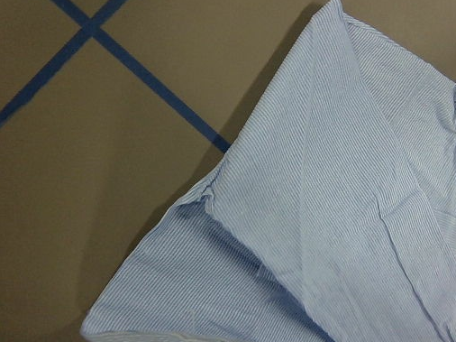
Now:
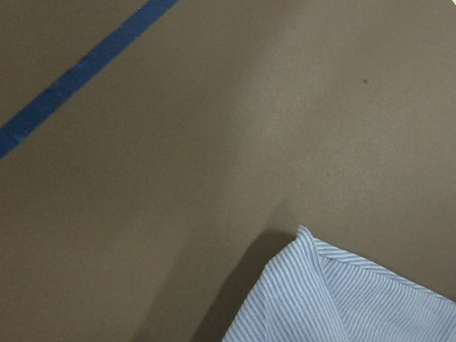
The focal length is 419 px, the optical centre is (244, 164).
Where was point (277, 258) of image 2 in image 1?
[317, 14]
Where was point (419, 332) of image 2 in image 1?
[401, 75]
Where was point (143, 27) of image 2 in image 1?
out of view
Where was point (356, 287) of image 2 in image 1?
[363, 41]
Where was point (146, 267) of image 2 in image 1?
[250, 11]
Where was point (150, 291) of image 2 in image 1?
[252, 24]
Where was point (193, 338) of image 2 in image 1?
[274, 51]
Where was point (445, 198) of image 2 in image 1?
out of view
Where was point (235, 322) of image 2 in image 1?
[297, 40]
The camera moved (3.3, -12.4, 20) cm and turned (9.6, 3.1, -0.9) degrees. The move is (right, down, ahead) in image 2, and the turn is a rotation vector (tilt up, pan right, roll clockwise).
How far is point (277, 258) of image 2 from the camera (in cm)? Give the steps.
Same point in image 1: (317, 14)
Lens distortion: small
Corrected for the turn = (317, 14) rotated by (-9.6, -3.1, 0.9) degrees = (293, 91)
Shift in y = 91 - 258 = -167 px
Pixels from centre = 91 - 164 = -73 px
Depth = (focal length × move down - pixels from centre × move ahead) / shift = (419 × (-12.4) - (-73) × 20) / (-167) = (-5195.6 - (-1460)) / (-167) = -3735.6 / (-167) = 22.4 cm
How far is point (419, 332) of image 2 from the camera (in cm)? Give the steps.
Same point in image 1: (401, 75)
Lens distortion: small
Corrected for the turn = (401, 75) rotated by (-9.6, -3.1, 0.9) degrees = (373, 150)
Shift in y = 150 - 332 = -182 px
Pixels from centre = 150 - 164 = -14 px
Depth = (focal length × move down - pixels from centre × move ahead) / shift = (419 × (-12.4) - (-14) × 20) / (-182) = (-5195.6 - (-280)) / (-182) = -4915.6 / (-182) = 27.0 cm
